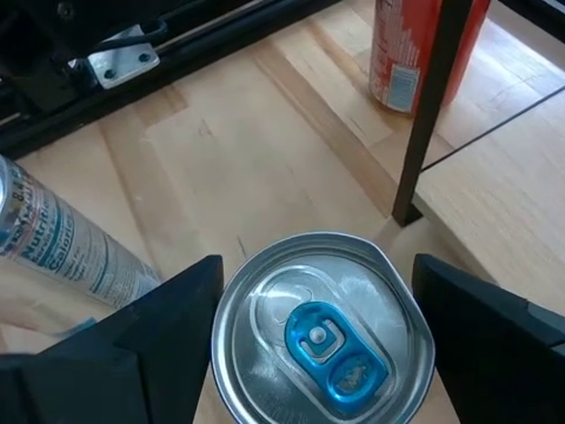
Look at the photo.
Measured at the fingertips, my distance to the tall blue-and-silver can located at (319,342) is 0.8 in.
